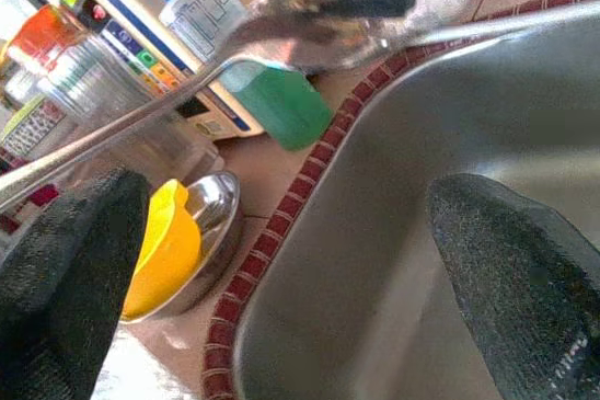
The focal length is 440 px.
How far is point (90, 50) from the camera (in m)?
0.451
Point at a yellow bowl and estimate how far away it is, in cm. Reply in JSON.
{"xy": [170, 252], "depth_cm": 34.2}
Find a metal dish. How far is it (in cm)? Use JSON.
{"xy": [214, 194], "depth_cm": 41.0}
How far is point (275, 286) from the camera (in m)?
0.341
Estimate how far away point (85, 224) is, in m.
0.072
